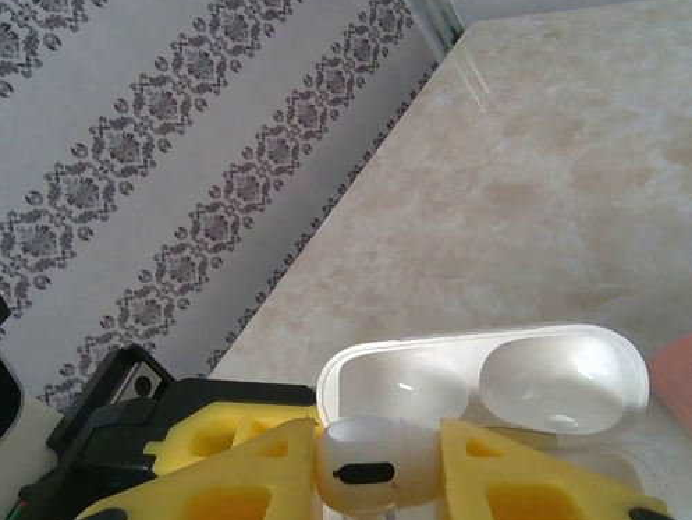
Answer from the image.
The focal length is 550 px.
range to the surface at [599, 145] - 467 millimetres
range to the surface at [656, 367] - 317 millimetres
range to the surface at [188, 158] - 603 millimetres
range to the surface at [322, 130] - 698 millimetres
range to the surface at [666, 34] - 497 millimetres
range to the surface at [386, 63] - 737 millimetres
